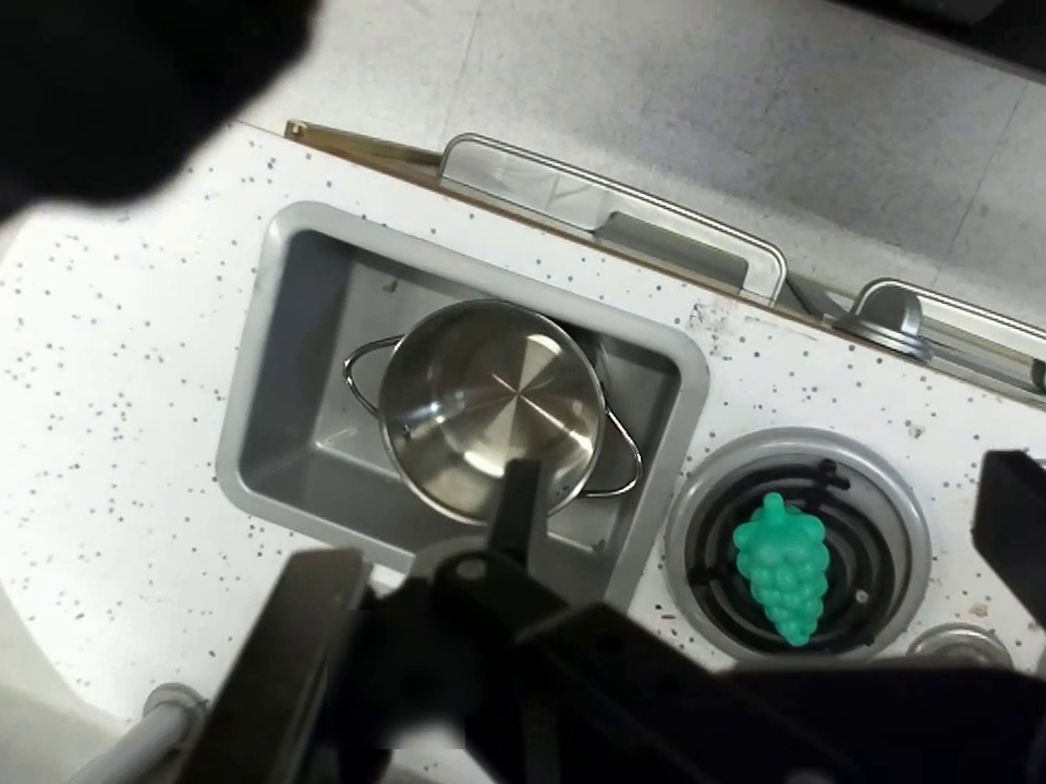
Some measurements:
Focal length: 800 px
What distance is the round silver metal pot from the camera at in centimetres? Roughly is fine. ~49 centimetres
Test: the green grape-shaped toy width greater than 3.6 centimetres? yes
